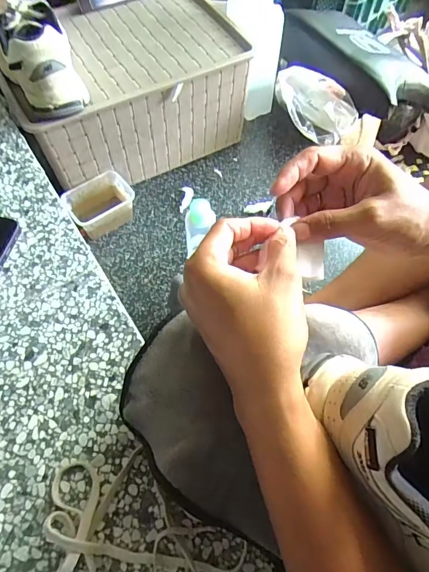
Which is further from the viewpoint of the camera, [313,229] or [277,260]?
[313,229]

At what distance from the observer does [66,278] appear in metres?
0.45

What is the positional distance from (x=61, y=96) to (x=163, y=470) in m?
0.49

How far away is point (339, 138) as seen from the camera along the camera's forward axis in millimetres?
760

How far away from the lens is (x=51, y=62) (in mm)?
523

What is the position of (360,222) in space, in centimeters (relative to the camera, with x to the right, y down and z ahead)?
(10.8, -4.7, 30.4)

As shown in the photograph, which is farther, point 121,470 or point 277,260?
point 121,470

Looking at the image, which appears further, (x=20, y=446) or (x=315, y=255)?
(x=20, y=446)

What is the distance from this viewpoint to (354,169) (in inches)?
12.47

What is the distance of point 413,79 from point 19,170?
0.73 metres

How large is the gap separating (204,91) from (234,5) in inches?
7.49

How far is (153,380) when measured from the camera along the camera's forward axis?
304mm

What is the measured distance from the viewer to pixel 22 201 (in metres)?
0.51

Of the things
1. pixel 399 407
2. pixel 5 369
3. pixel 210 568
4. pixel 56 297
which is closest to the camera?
pixel 399 407

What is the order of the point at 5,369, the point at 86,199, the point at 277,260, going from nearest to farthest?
1. the point at 277,260
2. the point at 5,369
3. the point at 86,199

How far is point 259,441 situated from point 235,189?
1.899 feet

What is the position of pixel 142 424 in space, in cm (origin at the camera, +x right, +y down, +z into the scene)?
(-5.5, 10.5, 30.7)

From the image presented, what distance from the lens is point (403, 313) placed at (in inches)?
20.92

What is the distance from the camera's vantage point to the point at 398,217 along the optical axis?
0.30m

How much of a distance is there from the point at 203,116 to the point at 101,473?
591mm

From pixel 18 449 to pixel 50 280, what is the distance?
178 millimetres

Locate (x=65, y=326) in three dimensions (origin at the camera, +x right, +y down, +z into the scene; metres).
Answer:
(-0.156, 0.042, 0.425)

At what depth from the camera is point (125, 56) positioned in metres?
0.67
